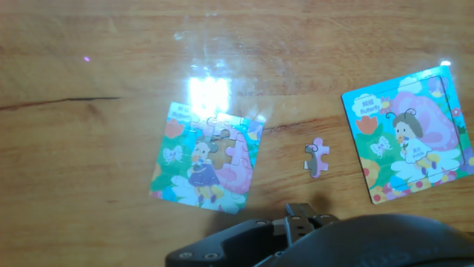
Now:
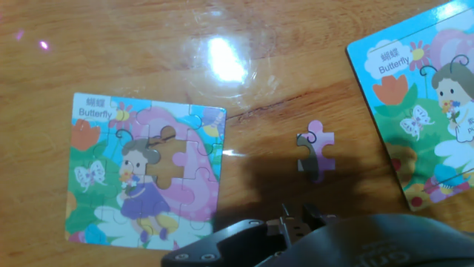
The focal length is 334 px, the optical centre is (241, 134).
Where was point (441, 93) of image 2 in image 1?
[398, 131]
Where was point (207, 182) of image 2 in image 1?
[246, 168]
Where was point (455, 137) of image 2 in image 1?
[404, 159]
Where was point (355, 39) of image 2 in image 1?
[347, 91]
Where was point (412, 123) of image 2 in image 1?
[378, 147]
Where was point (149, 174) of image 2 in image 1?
[210, 159]
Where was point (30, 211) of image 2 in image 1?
[129, 173]
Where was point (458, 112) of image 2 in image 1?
[407, 143]
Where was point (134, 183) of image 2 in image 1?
[199, 163]
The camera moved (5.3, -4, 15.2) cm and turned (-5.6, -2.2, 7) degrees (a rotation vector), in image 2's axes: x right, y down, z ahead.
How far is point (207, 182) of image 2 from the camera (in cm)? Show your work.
Same point in image 1: (246, 168)
Lens distortion: small
With the camera's turn undone = (246, 168) rotated by (5.6, 2.2, -7) degrees = (261, 134)
Parallax in x = 261 - 207 = 54 px
Pixels from centre = 261 - 241 = 20 px
Depth = (focal length · move right - pixels from centre · move ahead) / parallax = (334 · 5.3 - 20 · 15.2) / 54 = (1770.2 - 304) / 54 = 1466.2 / 54 = 27.2 cm
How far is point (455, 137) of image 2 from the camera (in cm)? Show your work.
Same point in image 1: (404, 159)
Lens distortion: small
With the camera's turn undone = (404, 159) rotated by (5.6, 2.2, -7) degrees = (420, 105)
Parallax in x = 420 - 455 = -35 px
Pixels from centre = 420 - 241 = 179 px
Depth = (focal length · move right - pixels from centre · move ahead) / parallax = (334 · 5.3 - 179 · 15.2) / (-35) = (1770.2 - 2720.8) / (-35) = -950.6 / (-35) = 27.2 cm
